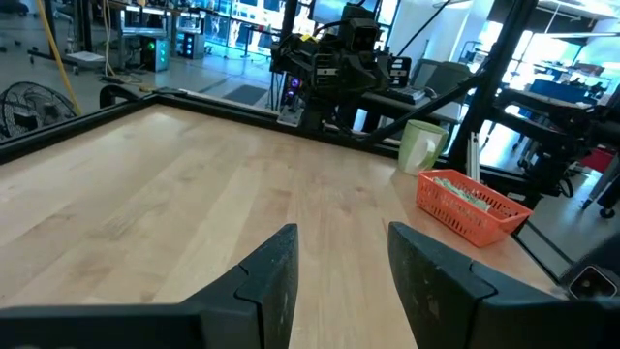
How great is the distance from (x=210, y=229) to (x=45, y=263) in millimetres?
147

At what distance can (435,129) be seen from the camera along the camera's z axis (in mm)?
672

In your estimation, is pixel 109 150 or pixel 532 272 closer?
pixel 532 272

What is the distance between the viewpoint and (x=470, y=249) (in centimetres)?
45.1

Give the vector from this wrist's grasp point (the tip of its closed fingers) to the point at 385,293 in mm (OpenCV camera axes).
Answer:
(66, 103, 221)

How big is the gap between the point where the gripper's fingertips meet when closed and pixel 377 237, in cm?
33.2

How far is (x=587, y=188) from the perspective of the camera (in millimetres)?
3597

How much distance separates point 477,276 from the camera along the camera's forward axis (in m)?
0.066

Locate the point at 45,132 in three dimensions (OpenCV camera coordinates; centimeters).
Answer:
(-38.0, -6.4, 44.0)

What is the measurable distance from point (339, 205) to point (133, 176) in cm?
29.3

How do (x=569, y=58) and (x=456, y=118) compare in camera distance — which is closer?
(x=456, y=118)

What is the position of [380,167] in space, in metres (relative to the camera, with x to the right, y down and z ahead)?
(0.147, -0.023, 0.683)

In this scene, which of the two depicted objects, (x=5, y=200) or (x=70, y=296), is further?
(x=5, y=200)

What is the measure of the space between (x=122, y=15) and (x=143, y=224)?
4.953 metres

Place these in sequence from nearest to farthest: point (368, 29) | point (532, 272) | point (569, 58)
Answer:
point (532, 272) < point (368, 29) < point (569, 58)

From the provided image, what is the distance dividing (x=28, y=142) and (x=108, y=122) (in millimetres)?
160

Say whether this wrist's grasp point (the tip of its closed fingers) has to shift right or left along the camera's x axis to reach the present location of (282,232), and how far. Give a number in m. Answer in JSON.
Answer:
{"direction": "left", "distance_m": 0.020}

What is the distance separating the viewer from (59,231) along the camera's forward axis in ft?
0.996

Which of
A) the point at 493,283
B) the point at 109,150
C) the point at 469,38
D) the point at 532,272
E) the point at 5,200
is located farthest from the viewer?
the point at 469,38

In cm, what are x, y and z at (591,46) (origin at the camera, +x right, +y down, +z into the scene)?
(308.5, -145.7, 344.0)

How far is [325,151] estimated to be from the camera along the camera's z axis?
69.6 centimetres

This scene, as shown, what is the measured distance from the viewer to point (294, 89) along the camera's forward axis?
780 millimetres

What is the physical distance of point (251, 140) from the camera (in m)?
0.654

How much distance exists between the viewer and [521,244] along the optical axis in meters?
0.512

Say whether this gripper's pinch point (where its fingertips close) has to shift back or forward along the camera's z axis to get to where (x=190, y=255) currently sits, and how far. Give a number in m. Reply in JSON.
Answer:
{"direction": "forward", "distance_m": 0.205}

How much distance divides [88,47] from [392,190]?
5262mm

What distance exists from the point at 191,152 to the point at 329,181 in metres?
0.243
